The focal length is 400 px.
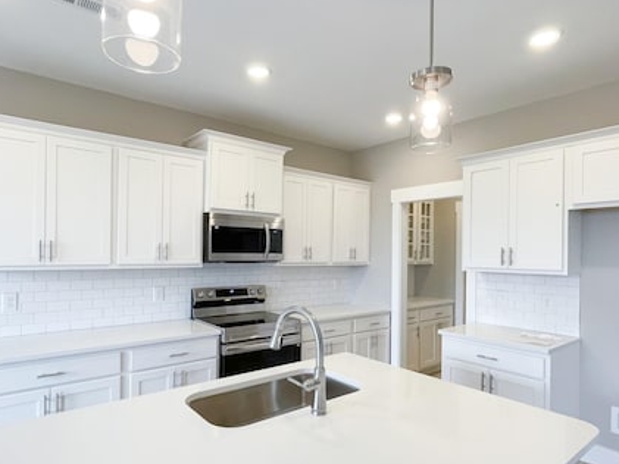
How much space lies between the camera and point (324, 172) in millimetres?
4640

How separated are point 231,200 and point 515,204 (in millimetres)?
2226

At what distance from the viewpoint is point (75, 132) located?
106 inches

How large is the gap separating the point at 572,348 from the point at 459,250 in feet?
8.27

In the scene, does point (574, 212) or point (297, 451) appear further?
point (574, 212)

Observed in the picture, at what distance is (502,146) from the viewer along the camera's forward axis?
3.51 metres

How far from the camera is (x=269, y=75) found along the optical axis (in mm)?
2893

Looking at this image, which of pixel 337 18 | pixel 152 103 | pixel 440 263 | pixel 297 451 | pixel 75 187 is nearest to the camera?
pixel 297 451

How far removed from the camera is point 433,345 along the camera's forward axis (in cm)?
494

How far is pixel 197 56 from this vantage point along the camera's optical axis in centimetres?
261

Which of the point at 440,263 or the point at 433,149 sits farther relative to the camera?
the point at 440,263

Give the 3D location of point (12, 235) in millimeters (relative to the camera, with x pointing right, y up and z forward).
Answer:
(-1857, -27, 2438)

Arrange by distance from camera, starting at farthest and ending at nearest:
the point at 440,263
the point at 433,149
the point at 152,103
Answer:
1. the point at 440,263
2. the point at 152,103
3. the point at 433,149

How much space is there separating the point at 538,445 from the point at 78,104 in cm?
346

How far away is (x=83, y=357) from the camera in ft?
7.91

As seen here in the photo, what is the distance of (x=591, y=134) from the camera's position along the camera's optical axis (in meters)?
2.73

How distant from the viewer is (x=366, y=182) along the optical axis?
15.0 ft

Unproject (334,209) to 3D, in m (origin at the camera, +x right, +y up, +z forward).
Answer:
(0.26, 0.23, 4.28)

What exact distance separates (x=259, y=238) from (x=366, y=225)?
1.51 m

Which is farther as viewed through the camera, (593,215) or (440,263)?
(440,263)

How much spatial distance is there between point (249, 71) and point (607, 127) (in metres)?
2.51

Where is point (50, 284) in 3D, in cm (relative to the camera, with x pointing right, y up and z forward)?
(-187, -38, 280)

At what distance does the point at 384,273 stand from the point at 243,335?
193 cm
